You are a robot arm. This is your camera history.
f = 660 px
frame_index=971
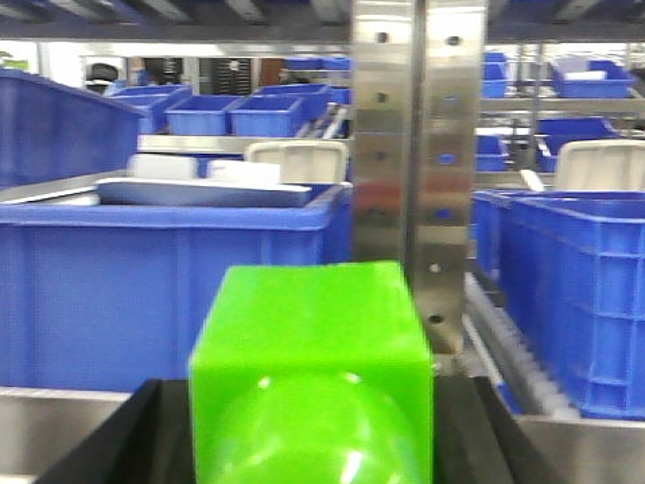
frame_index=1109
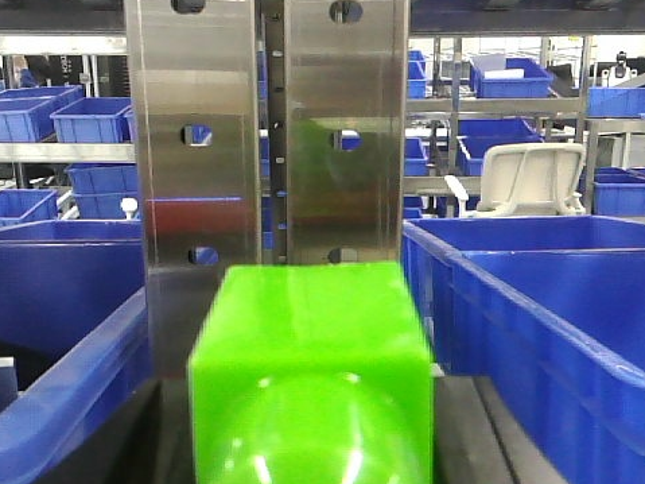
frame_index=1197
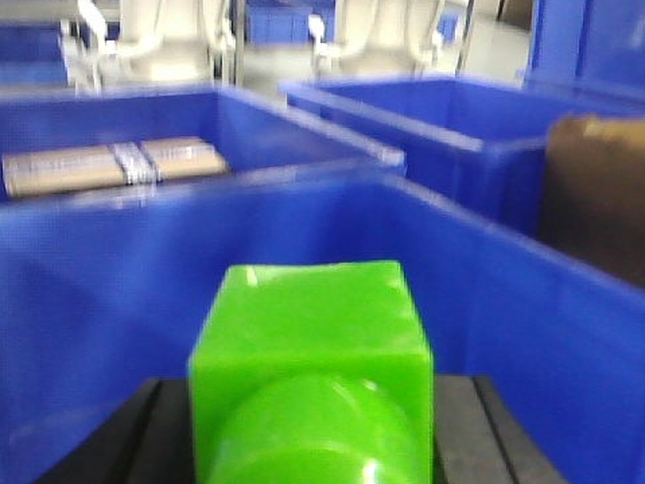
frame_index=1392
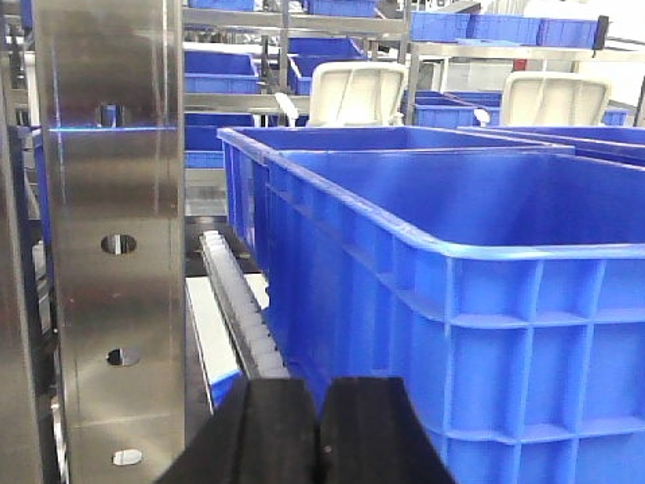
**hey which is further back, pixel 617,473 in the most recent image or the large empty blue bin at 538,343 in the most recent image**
Pixel 617,473 in the most recent image.

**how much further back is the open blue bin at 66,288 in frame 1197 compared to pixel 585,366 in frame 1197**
79 mm.

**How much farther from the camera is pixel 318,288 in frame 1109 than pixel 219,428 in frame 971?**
22 mm.

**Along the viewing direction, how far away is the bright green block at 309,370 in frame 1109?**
87 mm.

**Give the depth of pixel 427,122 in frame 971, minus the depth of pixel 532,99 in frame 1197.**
-397 mm.

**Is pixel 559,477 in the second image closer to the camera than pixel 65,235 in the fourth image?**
Yes.

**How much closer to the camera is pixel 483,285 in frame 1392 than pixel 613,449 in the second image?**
39 mm.

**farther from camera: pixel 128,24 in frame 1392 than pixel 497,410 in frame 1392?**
No.

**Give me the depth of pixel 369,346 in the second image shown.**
89 mm.

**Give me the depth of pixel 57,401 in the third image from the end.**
205 mm.

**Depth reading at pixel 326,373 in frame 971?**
86 mm.

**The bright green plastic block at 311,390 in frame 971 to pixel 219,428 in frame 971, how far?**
13 mm.

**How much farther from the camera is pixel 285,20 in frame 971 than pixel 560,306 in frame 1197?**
811 mm.

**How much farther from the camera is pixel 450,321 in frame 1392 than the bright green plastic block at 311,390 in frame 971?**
167 mm.

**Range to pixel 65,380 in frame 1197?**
475 mm.

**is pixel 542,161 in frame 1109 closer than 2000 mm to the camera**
No.

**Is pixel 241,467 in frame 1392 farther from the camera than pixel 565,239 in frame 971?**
No.

